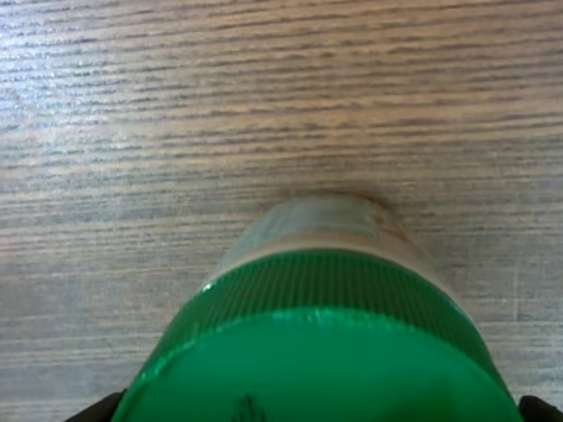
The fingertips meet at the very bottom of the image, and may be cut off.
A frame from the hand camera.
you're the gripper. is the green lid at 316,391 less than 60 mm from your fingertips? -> Yes
